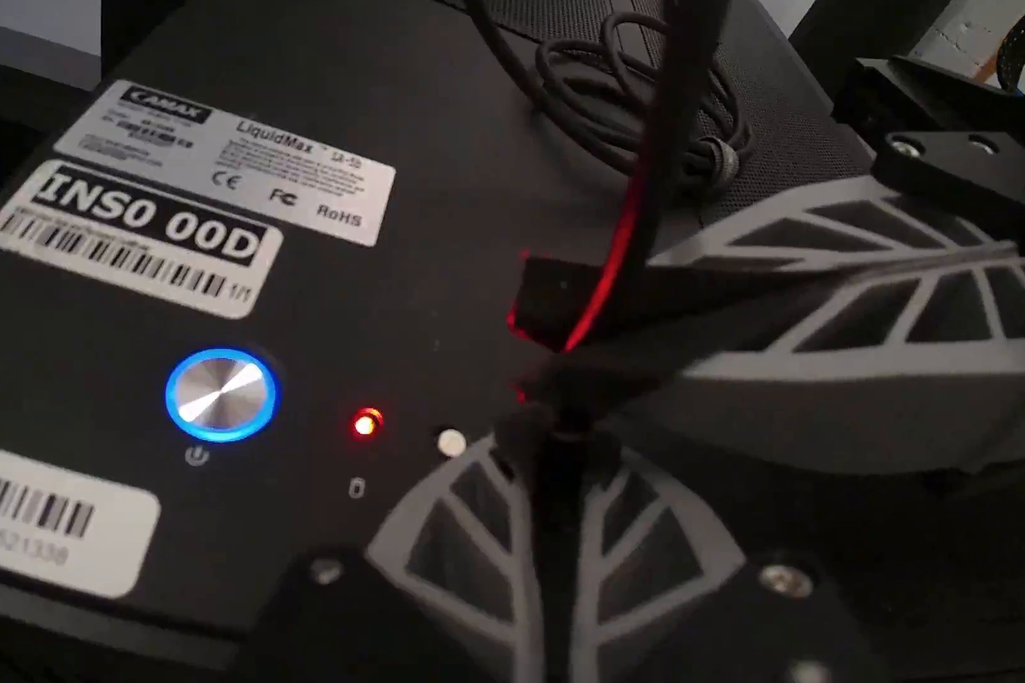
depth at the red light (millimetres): 107
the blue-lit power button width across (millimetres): 18
